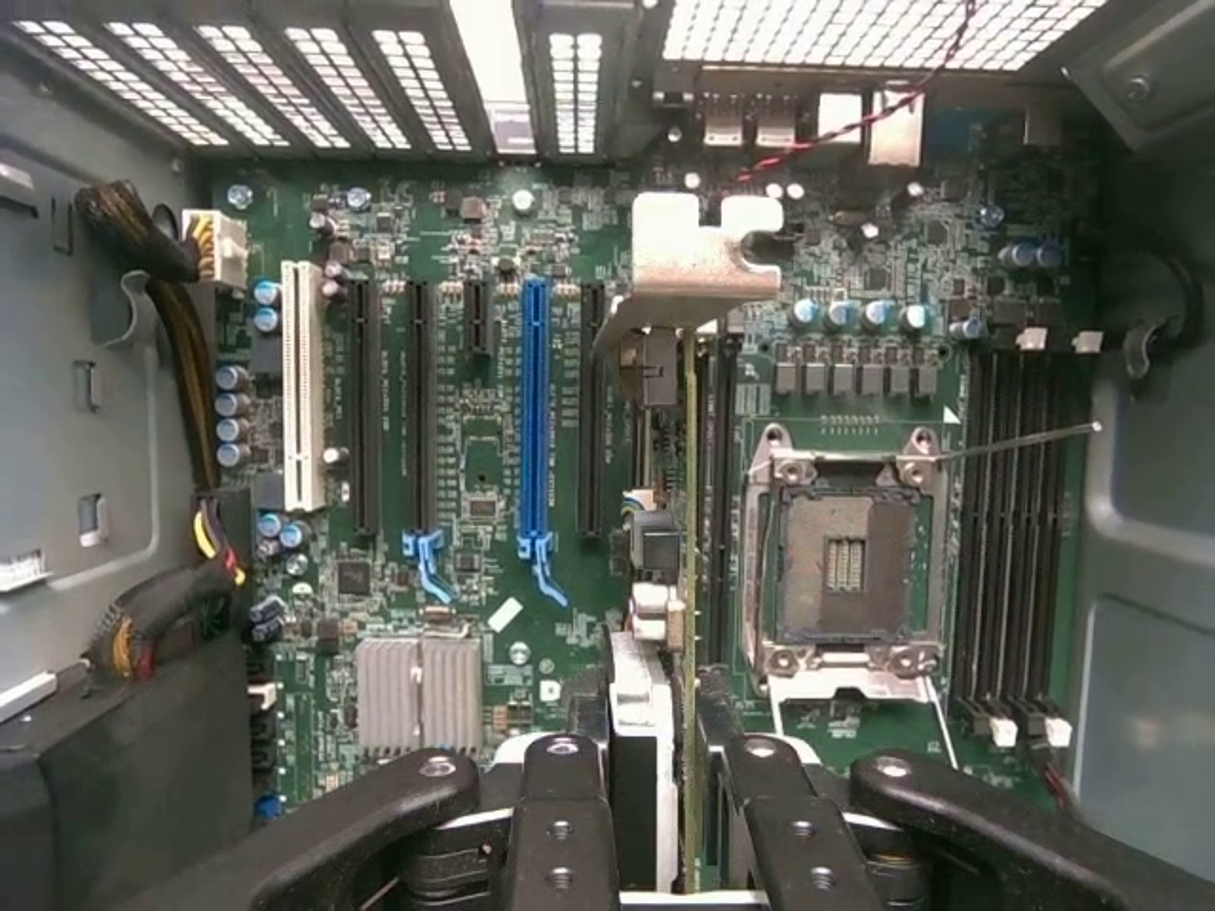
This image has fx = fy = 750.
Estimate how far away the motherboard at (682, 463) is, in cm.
27.9
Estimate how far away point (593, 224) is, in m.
0.268
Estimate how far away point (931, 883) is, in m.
0.095
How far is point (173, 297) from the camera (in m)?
0.236
